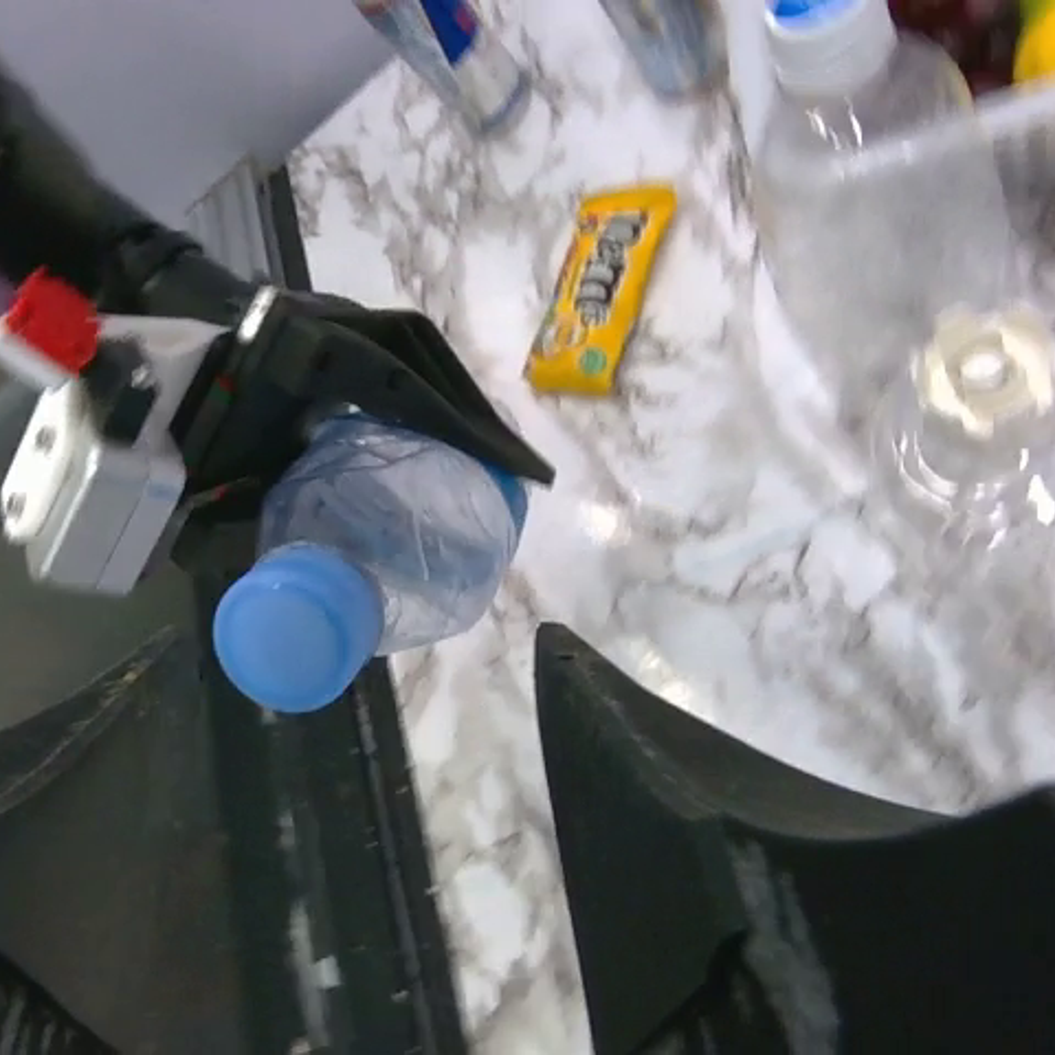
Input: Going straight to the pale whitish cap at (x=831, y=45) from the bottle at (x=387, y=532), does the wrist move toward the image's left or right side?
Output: right
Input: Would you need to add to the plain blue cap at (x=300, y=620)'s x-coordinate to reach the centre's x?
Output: yes
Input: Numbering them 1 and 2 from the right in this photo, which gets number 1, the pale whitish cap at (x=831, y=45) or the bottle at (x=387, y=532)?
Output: the pale whitish cap
